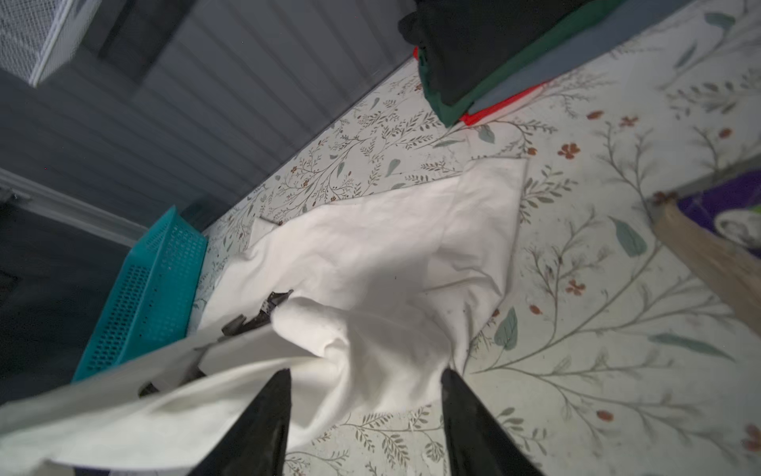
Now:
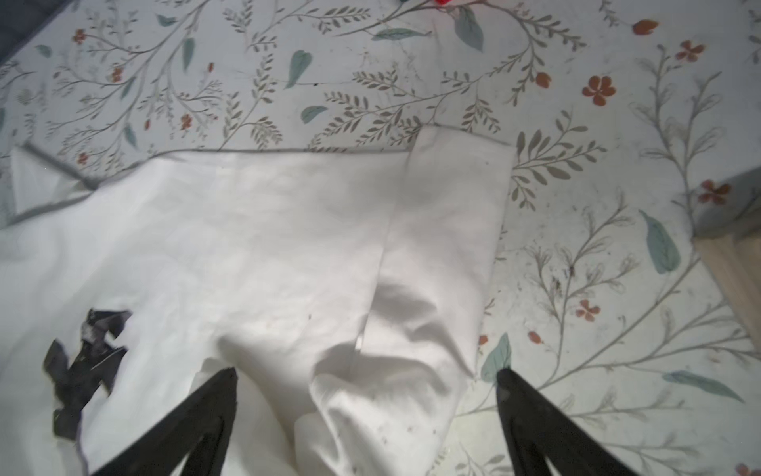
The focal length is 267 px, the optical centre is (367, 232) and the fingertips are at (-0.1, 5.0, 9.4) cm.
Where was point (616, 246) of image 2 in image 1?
[592, 240]
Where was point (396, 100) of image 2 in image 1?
[443, 174]
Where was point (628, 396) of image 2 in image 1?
[619, 356]
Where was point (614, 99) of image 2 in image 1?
[580, 154]
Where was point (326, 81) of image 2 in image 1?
[406, 171]
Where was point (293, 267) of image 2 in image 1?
[388, 249]
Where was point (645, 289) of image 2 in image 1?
[620, 269]
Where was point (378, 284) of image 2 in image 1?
[439, 248]
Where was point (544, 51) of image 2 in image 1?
[531, 137]
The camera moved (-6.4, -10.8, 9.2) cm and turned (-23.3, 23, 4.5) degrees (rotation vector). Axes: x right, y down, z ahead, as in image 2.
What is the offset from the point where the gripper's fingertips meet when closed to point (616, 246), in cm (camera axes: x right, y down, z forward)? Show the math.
In image 1: (592, 240)
Lens distortion: small
With the camera's turn undone = (592, 240) rotated by (23.3, -23, -4.5) degrees = (454, 124)
Shift in x = 454 − 616 = -162 px
Pixels from centre = 454 − 367 = 87 px
Depth = (focal length × move right − pixels from centre × move ahead) ÷ shift = (267 × (-6.4) − 87 × 9.2) ÷ (-162) = (-1708.8 − 800.4) ÷ (-162) = -2509.2 ÷ (-162) = 15.5 cm
Right of the camera = (x − centre x) × depth ÷ focal length = (616 − 367) × 15.5 ÷ 267 = 14.5 cm
Down from the camera = (y − centre y) × depth ÷ focal length = (246 − 232) × 15.5 ÷ 267 = 0.8 cm
Offset = (right, down, depth) − fingertips = (14.5, 0.8, 15.5) − (-0.1, 5.0, 9.4) = (14.6, -4.2, 6.1) cm
Would closing now pinch that exact spot? no
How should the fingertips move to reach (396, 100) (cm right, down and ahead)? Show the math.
In image 1: (443, 174)
Lens distortion: small
With the camera's turn undone = (443, 174) rotated by (23.3, -23, -4.5) degrees = (326, 42)
Shift in x = 326 − 396 = -70 px
Pixels from centre = 326 − 367 = -41 px
Depth = (focal length × move right − pixels from centre × move ahead) ÷ shift = (267 × (-6.4) − (-41) × 9.2) ÷ (-70) = (-1708.8 − (-377.2)) ÷ (-70) = -1331.6 ÷ (-70) = 19.0 cm
Right of the camera ≈ 2.1 cm
Down from the camera ≈ -8.8 cm
Offset = (right, down, depth) − fingertips = (2.1, -8.8, 19.0) − (-0.1, 5.0, 9.4) = (2.2, -13.8, 9.6) cm
Would closing now pinch that exact spot? no
